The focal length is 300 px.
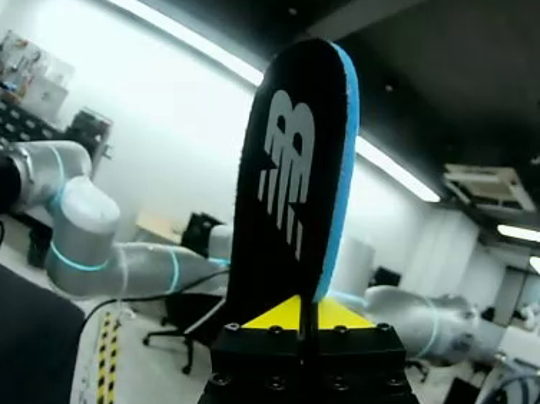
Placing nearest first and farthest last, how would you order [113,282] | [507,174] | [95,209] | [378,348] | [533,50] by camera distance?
1. [378,348]
2. [95,209]
3. [113,282]
4. [533,50]
5. [507,174]

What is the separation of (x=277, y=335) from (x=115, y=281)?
1.417 feet

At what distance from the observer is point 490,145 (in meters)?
2.97

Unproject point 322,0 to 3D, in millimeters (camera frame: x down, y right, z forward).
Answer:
(-1870, 436, 2333)

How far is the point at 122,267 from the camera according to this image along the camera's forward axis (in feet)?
1.46

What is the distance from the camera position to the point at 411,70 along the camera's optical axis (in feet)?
8.97

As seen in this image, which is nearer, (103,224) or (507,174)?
(103,224)

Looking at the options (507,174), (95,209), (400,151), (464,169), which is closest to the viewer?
(95,209)

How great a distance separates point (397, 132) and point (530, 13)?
234.2 cm

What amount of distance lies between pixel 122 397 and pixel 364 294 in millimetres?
1668

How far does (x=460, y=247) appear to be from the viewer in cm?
410.5

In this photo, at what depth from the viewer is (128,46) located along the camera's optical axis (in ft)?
8.60

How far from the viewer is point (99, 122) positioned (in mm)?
2402

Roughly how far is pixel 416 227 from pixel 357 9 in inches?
138.56

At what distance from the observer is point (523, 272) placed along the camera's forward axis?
4.36m

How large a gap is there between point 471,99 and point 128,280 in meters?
3.37

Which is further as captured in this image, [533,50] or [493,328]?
[533,50]

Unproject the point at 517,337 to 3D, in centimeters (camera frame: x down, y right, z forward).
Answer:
(27.5, 45.6, 38.9)

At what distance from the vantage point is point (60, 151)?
39.6cm

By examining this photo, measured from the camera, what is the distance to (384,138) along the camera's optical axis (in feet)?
11.36

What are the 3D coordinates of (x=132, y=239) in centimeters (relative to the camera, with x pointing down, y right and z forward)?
(39.9, -141.4, 286.2)

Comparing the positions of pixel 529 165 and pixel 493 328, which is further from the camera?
pixel 529 165

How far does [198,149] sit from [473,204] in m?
3.73
